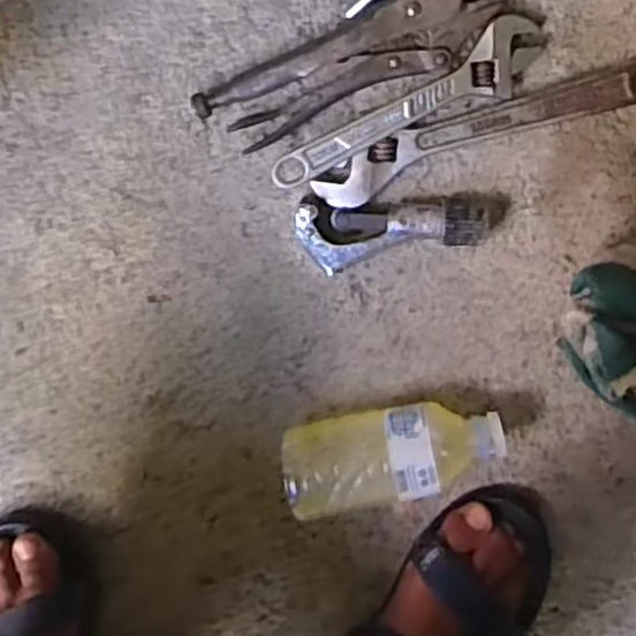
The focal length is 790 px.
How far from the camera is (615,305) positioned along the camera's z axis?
51.2 cm

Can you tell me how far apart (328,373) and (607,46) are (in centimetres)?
30.5

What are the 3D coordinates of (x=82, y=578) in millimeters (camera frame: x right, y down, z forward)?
(-171, 188, 647)

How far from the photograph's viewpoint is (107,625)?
652 mm

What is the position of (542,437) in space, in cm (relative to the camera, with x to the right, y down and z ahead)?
(16.9, 8.7, 59.9)

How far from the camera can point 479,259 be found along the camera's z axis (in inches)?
21.98

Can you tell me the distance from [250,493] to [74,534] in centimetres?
13.4

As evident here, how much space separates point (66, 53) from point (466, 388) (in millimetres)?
366

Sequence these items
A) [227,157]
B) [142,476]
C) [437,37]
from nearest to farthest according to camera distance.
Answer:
[437,37] < [227,157] < [142,476]

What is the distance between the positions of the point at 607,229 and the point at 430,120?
14.9 centimetres

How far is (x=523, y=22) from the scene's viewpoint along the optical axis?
49.7 cm

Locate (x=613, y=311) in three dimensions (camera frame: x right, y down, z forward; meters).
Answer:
(0.196, -0.005, 0.513)

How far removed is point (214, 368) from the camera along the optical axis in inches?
23.77

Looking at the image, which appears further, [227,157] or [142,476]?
[142,476]

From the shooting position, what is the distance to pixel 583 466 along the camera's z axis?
60.1 cm

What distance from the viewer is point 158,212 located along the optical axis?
22.38 inches

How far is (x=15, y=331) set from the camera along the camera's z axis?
1.985ft

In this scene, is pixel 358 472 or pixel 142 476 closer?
pixel 358 472

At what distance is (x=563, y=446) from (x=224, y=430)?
0.829 feet

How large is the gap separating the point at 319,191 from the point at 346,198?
0.019 m

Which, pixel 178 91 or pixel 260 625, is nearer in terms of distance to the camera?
pixel 178 91

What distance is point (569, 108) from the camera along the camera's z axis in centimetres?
51.4

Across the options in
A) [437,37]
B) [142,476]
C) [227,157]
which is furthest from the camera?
[142,476]
